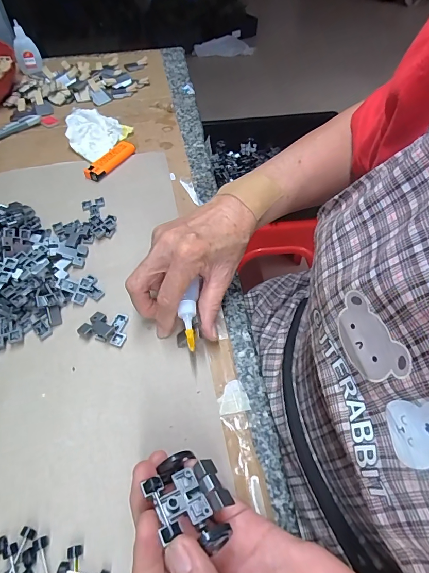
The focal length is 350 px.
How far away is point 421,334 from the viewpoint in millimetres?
180

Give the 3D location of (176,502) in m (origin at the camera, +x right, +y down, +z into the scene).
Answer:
(-0.022, 0.117, 0.202)

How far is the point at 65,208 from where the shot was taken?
0.410m

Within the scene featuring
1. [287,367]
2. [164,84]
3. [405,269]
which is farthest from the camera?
[164,84]

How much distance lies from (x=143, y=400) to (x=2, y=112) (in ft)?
1.850

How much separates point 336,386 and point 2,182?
45.8 cm

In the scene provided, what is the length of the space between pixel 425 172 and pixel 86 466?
29.1 centimetres

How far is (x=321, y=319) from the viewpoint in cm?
25.1

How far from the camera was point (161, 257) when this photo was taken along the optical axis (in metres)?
0.290

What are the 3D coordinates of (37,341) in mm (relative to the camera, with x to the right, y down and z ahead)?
(-161, 49, 315)

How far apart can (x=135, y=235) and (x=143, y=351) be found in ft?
0.472

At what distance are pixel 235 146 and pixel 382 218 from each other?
2.367ft

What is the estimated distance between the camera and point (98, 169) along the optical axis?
437 mm

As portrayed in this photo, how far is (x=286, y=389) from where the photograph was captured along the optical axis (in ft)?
1.091

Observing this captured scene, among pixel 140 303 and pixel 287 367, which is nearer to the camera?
pixel 140 303

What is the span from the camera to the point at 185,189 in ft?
1.433

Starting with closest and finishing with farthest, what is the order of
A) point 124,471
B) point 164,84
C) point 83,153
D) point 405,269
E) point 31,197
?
1. point 405,269
2. point 124,471
3. point 31,197
4. point 83,153
5. point 164,84

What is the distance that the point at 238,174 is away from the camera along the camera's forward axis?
2.681 feet

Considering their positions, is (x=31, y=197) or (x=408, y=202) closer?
(x=408, y=202)

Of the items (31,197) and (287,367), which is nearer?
(287,367)

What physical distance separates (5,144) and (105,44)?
6.659 feet

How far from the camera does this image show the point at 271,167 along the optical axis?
34.8 cm

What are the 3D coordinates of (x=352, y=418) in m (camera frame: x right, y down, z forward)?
(0.083, 0.079, 0.226)
